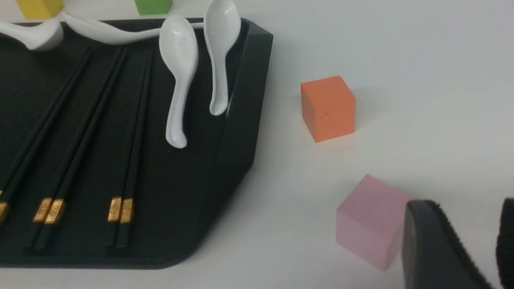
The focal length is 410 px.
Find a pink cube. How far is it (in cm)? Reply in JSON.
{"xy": [370, 220], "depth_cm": 24.0}
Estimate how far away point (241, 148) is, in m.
0.292
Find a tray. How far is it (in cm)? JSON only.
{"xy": [247, 79], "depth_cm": 35.1}
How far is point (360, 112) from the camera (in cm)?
36.3
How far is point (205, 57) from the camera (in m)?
0.434
